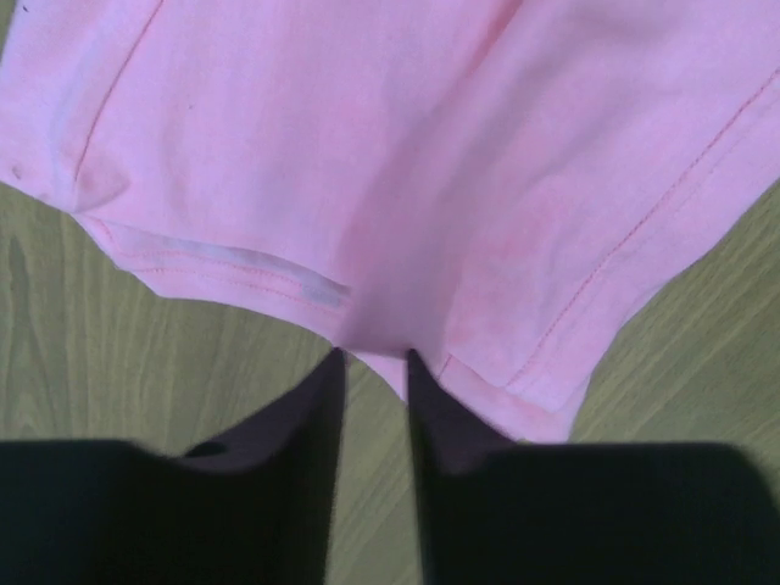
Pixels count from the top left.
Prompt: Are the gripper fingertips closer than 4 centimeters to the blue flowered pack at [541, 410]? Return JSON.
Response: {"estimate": null}

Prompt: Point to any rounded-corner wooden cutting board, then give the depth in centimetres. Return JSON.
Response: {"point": null, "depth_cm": null}

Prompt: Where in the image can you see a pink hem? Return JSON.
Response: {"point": [273, 282]}

